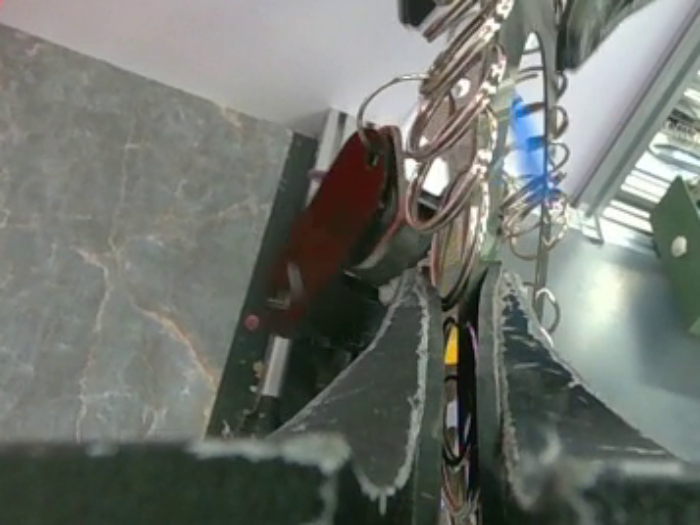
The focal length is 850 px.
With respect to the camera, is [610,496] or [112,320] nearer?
[610,496]

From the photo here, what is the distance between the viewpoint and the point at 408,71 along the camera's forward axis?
82.3 cm

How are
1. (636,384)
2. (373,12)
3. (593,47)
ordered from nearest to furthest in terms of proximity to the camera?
(593,47) → (636,384) → (373,12)

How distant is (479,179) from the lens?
0.13 m

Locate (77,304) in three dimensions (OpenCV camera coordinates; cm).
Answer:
(-17.2, 2.5, 58.2)

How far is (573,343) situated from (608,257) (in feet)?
0.54

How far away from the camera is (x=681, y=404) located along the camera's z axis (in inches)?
28.29

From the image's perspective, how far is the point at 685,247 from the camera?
836 mm

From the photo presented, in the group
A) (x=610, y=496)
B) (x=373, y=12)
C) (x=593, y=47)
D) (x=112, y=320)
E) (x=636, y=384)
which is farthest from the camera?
(x=373, y=12)

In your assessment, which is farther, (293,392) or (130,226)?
(130,226)

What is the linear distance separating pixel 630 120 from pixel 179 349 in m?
0.50

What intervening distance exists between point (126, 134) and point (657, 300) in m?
0.52

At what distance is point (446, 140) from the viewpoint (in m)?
0.14

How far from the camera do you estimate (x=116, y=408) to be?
0.54m

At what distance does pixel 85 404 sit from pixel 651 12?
23.14 inches

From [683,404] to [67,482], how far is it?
29.82 inches

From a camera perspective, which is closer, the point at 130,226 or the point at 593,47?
the point at 593,47

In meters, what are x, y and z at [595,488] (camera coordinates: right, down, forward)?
(0.010, 0.009, 0.033)

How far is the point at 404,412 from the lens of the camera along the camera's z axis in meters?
0.09

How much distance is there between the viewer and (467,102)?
0.456 ft

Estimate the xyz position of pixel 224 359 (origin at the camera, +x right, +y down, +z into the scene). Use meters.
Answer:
(-0.080, 0.063, 0.592)

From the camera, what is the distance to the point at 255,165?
0.76 m

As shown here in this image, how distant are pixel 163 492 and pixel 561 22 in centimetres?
16.9
